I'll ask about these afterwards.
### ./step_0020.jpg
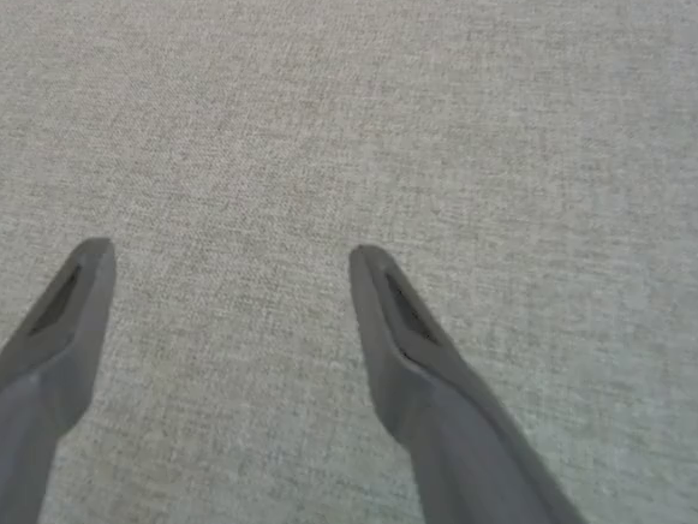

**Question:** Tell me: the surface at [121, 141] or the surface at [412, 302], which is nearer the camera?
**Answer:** the surface at [412, 302]

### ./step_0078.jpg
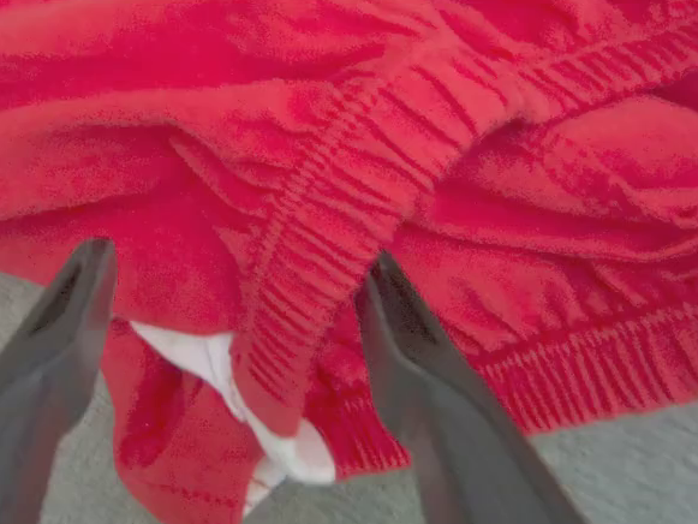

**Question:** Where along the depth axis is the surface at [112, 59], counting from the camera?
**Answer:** around 12.4 cm

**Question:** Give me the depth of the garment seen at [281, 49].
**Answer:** around 11.7 cm

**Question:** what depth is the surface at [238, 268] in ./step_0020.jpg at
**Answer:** around 13.7 cm

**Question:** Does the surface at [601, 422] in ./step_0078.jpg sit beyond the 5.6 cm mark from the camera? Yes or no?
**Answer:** yes

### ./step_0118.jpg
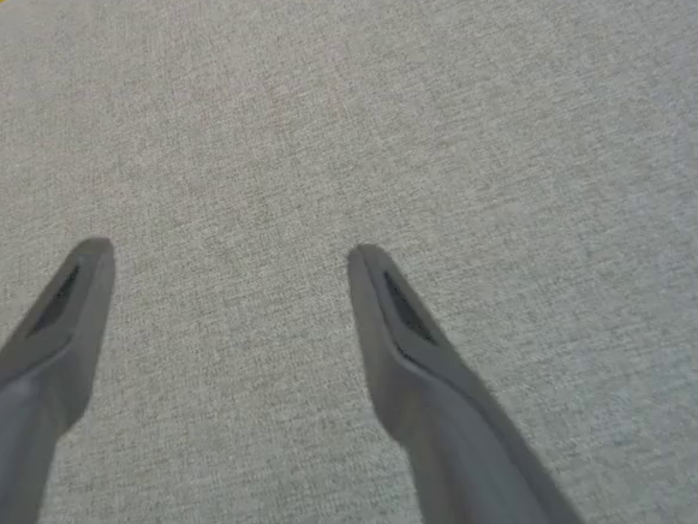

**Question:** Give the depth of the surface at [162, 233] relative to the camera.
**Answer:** around 20.2 cm

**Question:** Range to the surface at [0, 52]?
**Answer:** around 29.3 cm

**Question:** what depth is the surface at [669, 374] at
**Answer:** around 15.9 cm

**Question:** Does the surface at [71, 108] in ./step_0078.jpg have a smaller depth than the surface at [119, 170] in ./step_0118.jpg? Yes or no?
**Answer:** yes

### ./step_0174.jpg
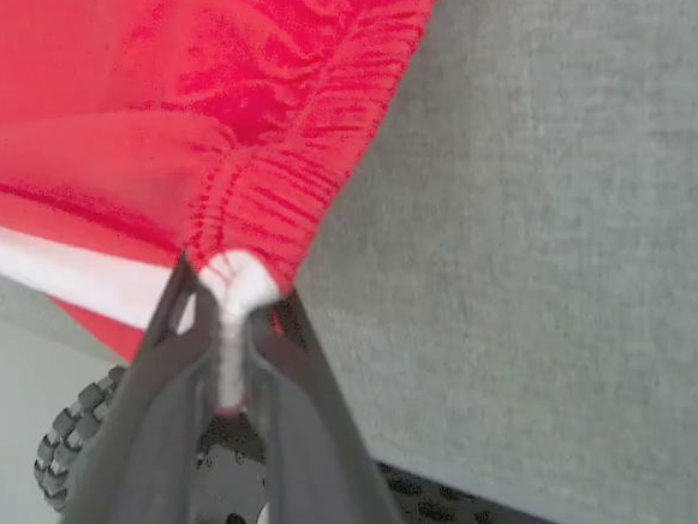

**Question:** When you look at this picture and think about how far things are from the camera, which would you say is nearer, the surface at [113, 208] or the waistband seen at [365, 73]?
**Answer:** the waistband seen at [365, 73]

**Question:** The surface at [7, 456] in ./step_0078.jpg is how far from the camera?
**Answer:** around 6.6 cm

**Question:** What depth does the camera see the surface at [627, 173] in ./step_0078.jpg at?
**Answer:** around 12.9 cm

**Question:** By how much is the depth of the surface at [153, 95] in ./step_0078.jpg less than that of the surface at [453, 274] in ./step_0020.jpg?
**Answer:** 2.2 cm

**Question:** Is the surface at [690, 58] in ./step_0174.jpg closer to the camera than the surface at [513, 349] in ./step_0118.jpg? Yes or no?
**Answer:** yes

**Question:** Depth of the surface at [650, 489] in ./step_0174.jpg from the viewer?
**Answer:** around 13.1 cm

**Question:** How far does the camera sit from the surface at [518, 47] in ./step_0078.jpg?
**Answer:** around 13.7 cm

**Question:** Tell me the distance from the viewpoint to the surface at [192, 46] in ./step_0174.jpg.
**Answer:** around 15.1 cm

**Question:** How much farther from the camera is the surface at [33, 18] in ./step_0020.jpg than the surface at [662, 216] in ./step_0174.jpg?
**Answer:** 8.2 cm

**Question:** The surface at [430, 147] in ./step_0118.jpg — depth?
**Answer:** around 19.4 cm

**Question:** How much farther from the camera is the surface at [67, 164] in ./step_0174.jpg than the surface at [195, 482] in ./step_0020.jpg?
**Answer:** 6.1 cm

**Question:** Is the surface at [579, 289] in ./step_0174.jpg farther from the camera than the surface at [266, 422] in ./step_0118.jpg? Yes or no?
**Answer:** no

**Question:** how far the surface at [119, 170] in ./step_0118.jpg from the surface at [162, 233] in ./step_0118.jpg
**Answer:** around 4.0 cm

